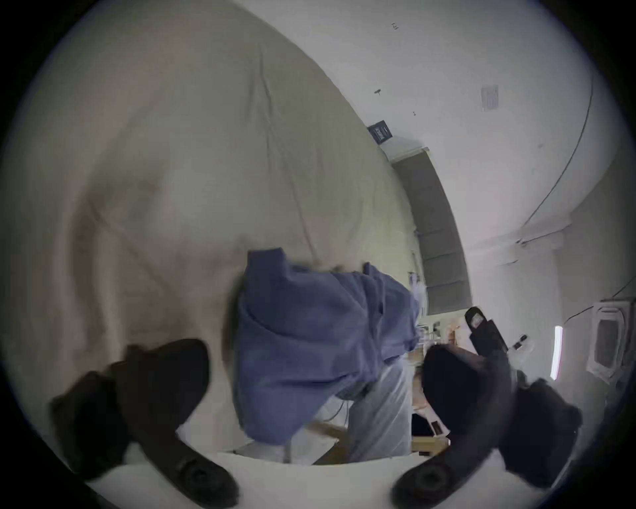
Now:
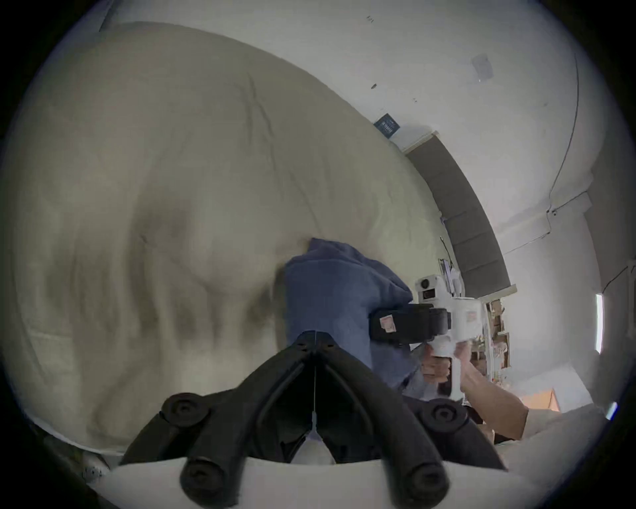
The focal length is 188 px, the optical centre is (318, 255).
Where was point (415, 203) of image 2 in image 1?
[394, 213]
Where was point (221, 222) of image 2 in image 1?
[198, 201]
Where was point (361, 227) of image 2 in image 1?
[344, 230]
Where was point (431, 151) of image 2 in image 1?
[418, 166]
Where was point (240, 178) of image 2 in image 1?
[228, 154]
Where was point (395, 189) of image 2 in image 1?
[378, 196]
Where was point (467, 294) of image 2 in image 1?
[430, 309]
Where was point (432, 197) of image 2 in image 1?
[410, 209]
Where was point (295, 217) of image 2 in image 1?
[281, 209]
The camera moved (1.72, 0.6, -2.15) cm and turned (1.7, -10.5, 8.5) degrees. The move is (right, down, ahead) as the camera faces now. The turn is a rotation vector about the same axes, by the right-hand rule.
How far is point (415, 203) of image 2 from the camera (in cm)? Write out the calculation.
Same point in image 1: (394, 213)
Lens distortion: too large to triangulate
Estimated depth: about 67.8 cm
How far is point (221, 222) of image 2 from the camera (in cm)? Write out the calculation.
Same point in image 1: (198, 201)
Lens distortion: too large to triangulate
Estimated depth: about 15.1 cm
